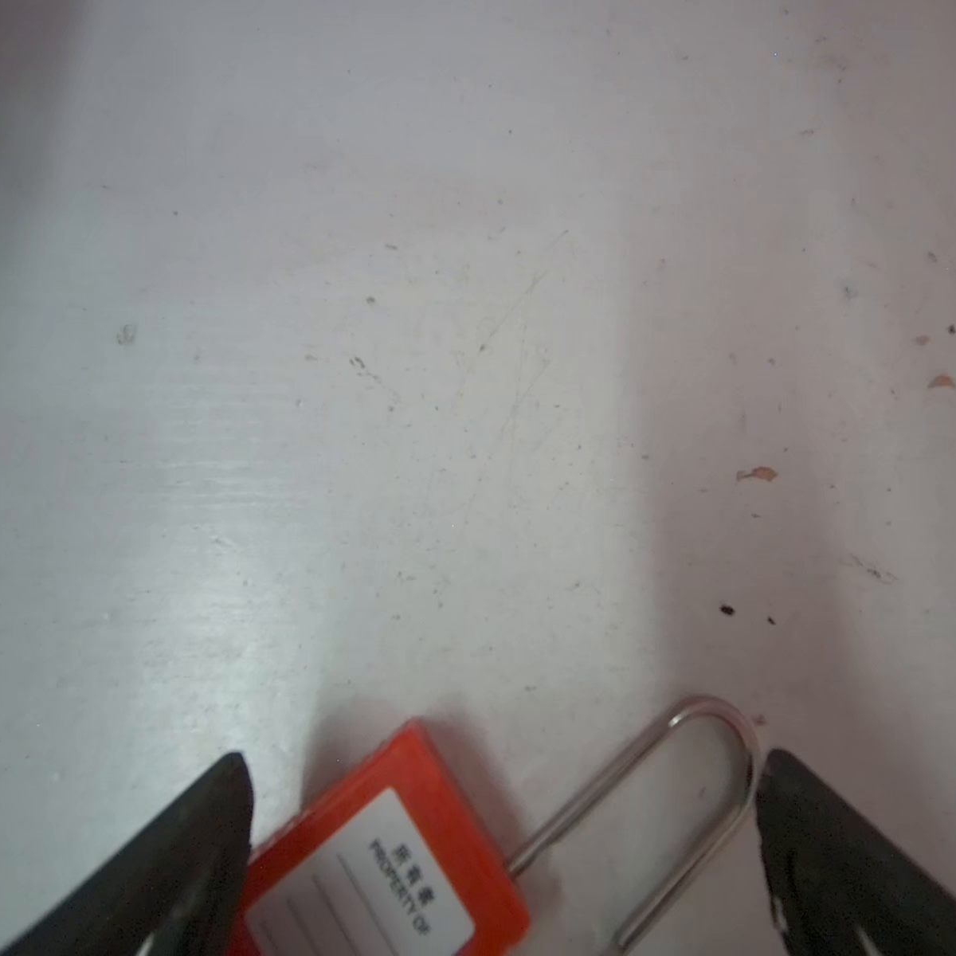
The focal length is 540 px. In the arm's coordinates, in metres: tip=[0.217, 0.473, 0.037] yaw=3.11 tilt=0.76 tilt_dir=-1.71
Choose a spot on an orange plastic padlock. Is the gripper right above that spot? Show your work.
Orange plastic padlock: pixel (381, 874)
Spot straight below the gripper: (480, 756)
Gap right in the image ~ -0.020 m
Gap up in the image ~ -0.015 m
Image right, in the arm's axes = (cos(yaw), sin(yaw)) = (cos(3.11), sin(3.11)) = (-1.000, 0.032)
Image up, in the arm's axes = (-sin(yaw), cos(yaw)) = (-0.032, -1.000)
Move = gap right * image right + gap up * image up = -0.020 * (-1.000, 0.032) + (-0.015) * (-0.032, -1.000) = (0.020, 0.014) m
New position = tip + move = (0.217, 0.473) + (0.020, 0.014) = (0.237, 0.487) m
Length of the move = sqrt(0.020**2 + 0.014**2) = 0.024 m
Lined up (within 0.02 m)? 0.024 >= 0.02, so no
